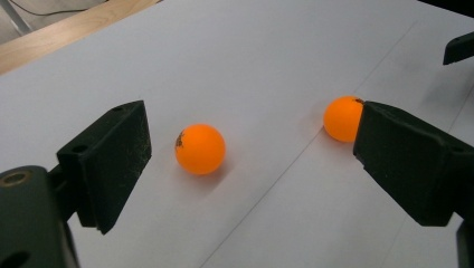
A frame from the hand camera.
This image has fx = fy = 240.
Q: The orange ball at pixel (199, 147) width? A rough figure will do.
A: 4 centimetres, roughly.
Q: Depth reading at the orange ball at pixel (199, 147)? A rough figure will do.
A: Estimated at 18 centimetres.
